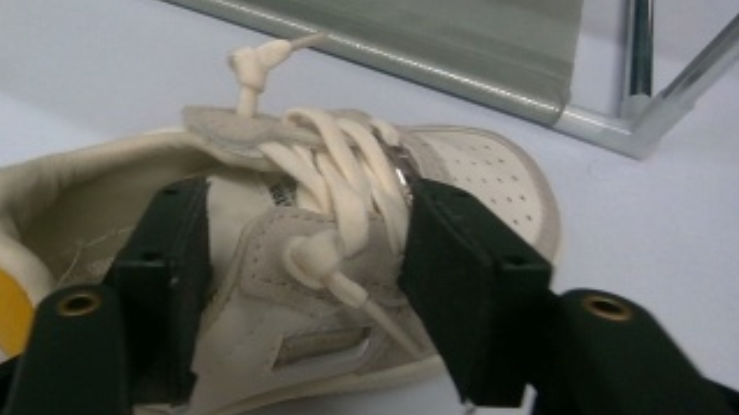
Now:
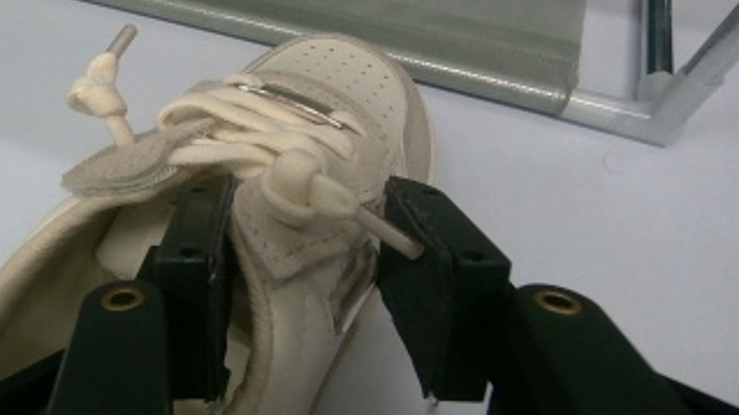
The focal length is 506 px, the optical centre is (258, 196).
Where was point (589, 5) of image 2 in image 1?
[582, 30]
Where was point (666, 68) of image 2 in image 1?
[645, 91]
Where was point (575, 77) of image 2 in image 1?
[568, 93]
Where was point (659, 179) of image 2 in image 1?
[634, 187]
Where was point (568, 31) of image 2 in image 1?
[563, 51]
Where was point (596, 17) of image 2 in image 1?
[587, 41]
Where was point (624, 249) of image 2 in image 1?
[602, 245]
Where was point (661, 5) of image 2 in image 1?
[644, 35]
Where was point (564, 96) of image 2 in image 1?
[558, 109]
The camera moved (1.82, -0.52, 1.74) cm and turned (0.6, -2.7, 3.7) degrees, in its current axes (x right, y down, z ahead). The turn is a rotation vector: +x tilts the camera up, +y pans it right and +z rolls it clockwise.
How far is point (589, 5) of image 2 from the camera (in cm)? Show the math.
Same point in image 1: (582, 30)
Lens distortion: small
With the camera's turn undone = (582, 30) rotated by (-0.6, 2.7, -3.7) degrees = (604, 9)
Disparity in x = 604 − 589 = 15 px
Pixels from centre = 604 − 258 = 346 px
Depth = (focal length × move right − pixels from centre × move ahead) / disparity = (506 × 1.82 − 346 × 1.74) / 15 = (920.92 − 602.04) / 15 = 318.88 / 15 = 21.3 cm
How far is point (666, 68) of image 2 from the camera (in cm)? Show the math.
Same point in image 1: (645, 91)
Lens distortion: small
With the camera's turn undone = (645, 91) rotated by (-0.6, 2.7, -3.7) degrees = (675, 66)
Disparity in x = 675 − 666 = 9 px, too small to triangulate
Depth by eye ≈ 18.4 cm
